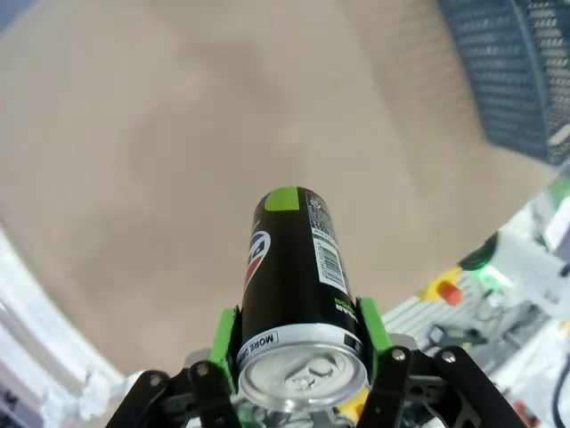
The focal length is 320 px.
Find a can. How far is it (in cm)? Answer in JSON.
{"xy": [299, 356], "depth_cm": 11.1}
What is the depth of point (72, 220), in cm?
30.0
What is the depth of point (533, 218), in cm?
67.0
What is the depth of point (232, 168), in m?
0.329
